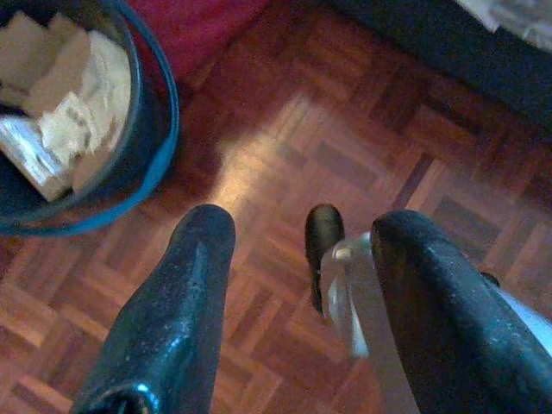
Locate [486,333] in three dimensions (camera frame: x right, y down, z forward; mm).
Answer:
(34, 21, 57)

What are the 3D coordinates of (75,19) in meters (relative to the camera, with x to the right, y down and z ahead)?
(-0.263, -0.243, 0.452)

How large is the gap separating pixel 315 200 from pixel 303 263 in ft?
0.384

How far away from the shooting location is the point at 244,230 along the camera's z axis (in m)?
0.637

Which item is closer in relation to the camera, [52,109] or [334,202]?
[52,109]

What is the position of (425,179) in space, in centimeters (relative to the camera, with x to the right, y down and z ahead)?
(27.3, -4.7, 63.5)

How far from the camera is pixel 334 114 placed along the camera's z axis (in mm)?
643

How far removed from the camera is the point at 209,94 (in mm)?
644

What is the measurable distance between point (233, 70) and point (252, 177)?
203 millimetres

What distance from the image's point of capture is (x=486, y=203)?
2.071 ft

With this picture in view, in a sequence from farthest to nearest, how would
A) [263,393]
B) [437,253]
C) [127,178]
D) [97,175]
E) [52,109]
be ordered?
[263,393] > [52,109] > [127,178] > [97,175] > [437,253]

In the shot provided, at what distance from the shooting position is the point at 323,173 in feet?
2.098

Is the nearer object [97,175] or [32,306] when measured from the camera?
[97,175]

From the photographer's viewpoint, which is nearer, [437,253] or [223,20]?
[437,253]

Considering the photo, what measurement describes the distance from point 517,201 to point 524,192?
2.1 centimetres

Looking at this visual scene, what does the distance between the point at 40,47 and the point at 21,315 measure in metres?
0.483

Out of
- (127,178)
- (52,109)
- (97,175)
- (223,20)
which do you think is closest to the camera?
(97,175)

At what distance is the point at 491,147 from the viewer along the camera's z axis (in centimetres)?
63.1

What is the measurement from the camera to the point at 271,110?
0.643 m

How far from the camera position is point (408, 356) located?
0.262 ft

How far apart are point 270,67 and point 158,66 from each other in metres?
0.243

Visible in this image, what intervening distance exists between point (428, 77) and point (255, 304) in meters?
0.527

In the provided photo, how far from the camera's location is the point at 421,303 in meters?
0.071
